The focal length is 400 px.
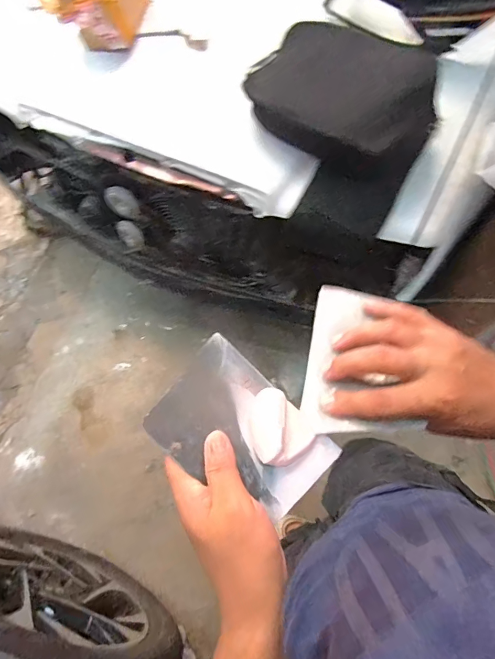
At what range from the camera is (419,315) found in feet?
1.153

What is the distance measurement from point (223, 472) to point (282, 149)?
80.2cm

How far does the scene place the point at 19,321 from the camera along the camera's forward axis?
1.658 m

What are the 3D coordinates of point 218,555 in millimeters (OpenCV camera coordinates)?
(-19, 151, 269)

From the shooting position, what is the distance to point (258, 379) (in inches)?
13.45

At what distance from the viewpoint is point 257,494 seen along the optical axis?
316mm

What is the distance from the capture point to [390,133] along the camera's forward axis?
2.773 feet

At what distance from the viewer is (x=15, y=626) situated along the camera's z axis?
2.491ft

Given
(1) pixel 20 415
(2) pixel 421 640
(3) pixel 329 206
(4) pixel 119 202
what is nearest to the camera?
(2) pixel 421 640

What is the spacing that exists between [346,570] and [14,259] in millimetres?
1873

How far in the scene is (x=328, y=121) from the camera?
85.5 centimetres

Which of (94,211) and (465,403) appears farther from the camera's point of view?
(94,211)

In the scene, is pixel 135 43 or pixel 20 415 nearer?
pixel 135 43

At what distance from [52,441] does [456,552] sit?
1459mm

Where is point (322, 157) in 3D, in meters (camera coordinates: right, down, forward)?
(0.170, -0.389, 0.909)

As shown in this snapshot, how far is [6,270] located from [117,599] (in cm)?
135.7

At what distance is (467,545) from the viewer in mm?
332

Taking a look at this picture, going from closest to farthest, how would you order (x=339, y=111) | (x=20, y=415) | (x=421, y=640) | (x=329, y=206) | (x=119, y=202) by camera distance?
(x=421, y=640)
(x=339, y=111)
(x=329, y=206)
(x=119, y=202)
(x=20, y=415)

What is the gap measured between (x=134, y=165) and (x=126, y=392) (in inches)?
35.82

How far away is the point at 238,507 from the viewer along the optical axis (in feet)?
0.898

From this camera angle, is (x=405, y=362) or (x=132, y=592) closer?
(x=405, y=362)

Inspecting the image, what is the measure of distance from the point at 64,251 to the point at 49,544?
3.986 ft

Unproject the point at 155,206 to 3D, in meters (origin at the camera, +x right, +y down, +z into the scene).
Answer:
(-0.250, -0.335, 1.094)
